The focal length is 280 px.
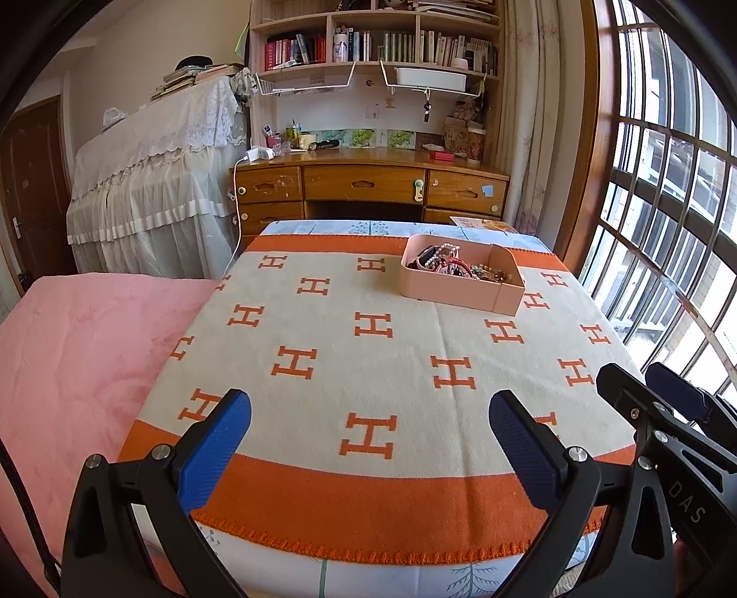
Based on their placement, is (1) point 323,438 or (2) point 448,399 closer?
(1) point 323,438

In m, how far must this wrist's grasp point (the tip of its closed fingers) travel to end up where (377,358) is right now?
0.18

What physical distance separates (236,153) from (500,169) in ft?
4.06

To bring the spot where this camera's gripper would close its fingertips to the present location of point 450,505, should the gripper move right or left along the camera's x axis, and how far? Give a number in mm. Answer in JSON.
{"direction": "right", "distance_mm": 67}

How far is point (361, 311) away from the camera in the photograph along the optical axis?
37.2 cm

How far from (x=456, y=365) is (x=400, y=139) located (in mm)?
1462

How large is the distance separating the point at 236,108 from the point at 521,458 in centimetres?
152.0

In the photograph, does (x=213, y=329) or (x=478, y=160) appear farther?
(x=478, y=160)

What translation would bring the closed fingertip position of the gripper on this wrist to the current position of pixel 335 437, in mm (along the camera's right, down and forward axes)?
(-28, 77, 105)

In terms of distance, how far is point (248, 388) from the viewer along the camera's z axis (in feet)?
0.89

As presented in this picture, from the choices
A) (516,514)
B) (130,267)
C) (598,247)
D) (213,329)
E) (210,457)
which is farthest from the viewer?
(130,267)

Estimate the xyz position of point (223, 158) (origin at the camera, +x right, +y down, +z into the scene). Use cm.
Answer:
(-68.2, -73.5, 107.3)

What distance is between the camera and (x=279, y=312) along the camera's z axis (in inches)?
14.59

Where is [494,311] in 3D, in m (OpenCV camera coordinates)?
(0.180, -0.002, 0.371)

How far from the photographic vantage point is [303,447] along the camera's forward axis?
0.23m

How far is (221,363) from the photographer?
0.30 metres

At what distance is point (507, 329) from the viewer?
346 millimetres

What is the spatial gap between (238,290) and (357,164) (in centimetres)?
80.8

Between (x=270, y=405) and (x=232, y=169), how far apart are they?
1.13m

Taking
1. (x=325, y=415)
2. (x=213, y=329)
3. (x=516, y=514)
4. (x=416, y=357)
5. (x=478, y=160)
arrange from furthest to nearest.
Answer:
(x=478, y=160) → (x=213, y=329) → (x=416, y=357) → (x=325, y=415) → (x=516, y=514)

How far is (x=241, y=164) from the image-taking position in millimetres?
1027

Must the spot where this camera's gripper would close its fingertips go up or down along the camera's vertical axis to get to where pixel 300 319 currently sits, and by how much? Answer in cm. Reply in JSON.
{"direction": "up", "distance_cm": 2.7}

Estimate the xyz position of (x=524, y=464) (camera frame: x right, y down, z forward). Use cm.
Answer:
(5.3, 5.1, 7.4)

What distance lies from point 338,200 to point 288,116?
0.75 meters

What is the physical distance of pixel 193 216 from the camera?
1056 millimetres

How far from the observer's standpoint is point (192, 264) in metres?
1.22

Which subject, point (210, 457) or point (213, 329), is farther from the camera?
point (213, 329)
